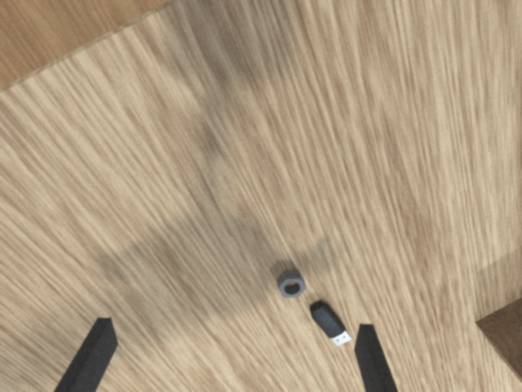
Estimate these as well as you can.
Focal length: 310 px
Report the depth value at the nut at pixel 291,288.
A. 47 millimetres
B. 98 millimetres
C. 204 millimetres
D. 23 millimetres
C
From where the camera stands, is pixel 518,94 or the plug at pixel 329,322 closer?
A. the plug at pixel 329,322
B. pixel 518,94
B
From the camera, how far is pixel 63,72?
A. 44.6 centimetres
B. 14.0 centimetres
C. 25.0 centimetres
B
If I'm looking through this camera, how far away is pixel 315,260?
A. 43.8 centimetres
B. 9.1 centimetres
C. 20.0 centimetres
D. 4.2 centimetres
C
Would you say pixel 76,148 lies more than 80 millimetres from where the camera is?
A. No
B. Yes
B
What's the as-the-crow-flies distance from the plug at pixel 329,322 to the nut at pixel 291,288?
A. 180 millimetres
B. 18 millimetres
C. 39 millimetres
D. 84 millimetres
C
